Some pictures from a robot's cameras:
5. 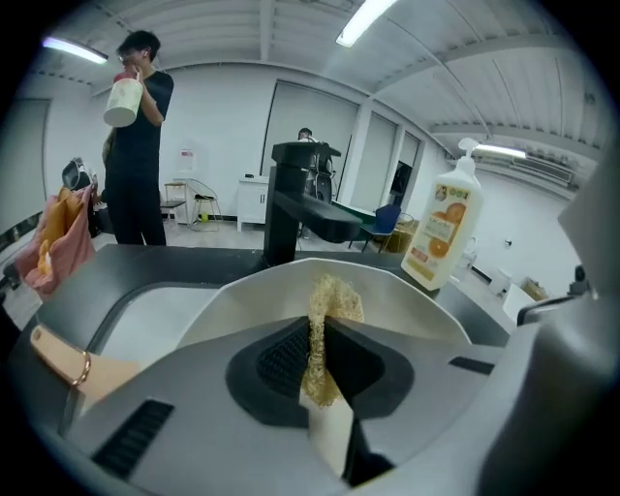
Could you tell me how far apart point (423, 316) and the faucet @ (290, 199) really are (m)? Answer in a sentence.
As the crow flies, point (423, 316) to the faucet @ (290, 199) is 0.236 m.

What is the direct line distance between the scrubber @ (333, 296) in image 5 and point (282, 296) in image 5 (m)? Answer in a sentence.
distance from the scrubber @ (333, 296) in image 5 to point (282, 296) in image 5 is roughly 0.114 m

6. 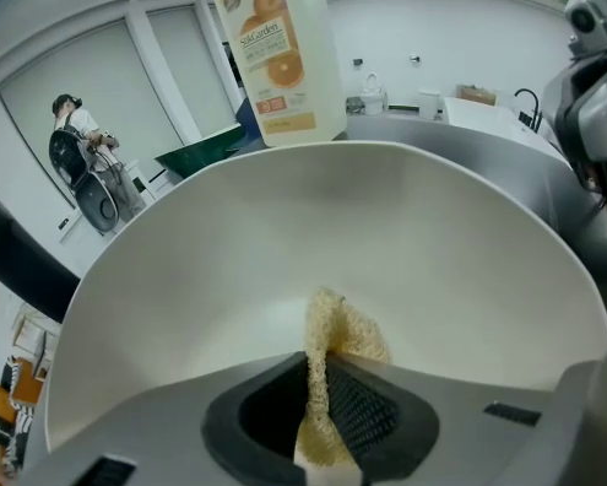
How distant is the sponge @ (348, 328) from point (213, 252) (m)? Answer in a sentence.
distance from point (213, 252) to the sponge @ (348, 328) is roughly 0.115 m

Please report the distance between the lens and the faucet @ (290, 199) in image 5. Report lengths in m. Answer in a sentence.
The faucet @ (290, 199) in image 5 has a depth from the camera of 0.151 m.

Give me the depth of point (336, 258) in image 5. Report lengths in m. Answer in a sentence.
Relative to the camera, point (336, 258) in image 5 sits at a depth of 0.319 m.

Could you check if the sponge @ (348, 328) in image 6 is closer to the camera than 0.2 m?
Yes

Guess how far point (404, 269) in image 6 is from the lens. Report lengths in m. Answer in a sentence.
From where the picture was taken, point (404, 269) in image 6 is about 0.110 m away.

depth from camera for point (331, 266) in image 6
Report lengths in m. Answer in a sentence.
Point (331, 266) in image 6 is at a depth of 0.139 m.

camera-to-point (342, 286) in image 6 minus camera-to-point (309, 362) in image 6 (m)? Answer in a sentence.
From the camera, point (342, 286) in image 6 is more distant than point (309, 362) in image 6 by 0.056 m.

